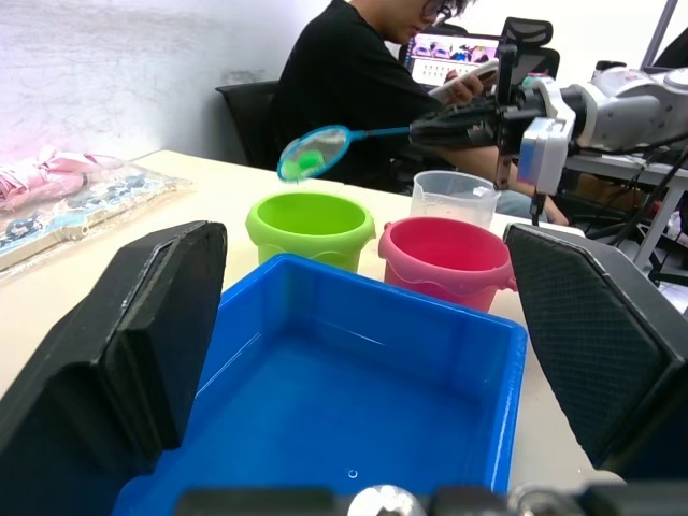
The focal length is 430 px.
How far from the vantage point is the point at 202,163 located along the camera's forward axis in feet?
2.59

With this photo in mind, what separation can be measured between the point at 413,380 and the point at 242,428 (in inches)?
5.19

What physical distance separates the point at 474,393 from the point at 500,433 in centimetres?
9.5

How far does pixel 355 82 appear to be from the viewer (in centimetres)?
96.6

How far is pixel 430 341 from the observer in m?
0.30

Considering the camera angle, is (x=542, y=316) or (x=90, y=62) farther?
(x=90, y=62)

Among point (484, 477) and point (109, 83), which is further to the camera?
point (109, 83)

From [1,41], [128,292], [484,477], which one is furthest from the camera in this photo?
[1,41]

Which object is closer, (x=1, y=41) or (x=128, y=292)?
(x=128, y=292)

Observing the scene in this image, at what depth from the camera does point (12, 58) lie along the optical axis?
58.5cm

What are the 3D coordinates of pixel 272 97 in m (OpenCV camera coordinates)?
(-0.182, -0.425, 1.112)

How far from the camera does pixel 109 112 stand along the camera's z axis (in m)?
0.74

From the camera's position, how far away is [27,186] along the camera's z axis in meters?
0.51

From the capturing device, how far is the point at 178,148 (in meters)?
0.92

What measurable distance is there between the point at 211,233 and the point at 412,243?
0.32m

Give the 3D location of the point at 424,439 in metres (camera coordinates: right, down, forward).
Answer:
(0.056, 0.123, 0.280)

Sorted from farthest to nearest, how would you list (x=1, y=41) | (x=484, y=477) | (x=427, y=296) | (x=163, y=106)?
1. (x=163, y=106)
2. (x=1, y=41)
3. (x=427, y=296)
4. (x=484, y=477)

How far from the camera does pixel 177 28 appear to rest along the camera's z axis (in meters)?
0.85

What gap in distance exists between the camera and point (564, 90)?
13.79 inches

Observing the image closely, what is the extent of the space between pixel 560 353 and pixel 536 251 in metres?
0.02

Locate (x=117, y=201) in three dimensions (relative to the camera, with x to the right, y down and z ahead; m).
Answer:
(-0.295, -0.073, 0.551)

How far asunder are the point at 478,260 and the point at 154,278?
0.34 metres

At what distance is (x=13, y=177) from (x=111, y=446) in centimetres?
58.8
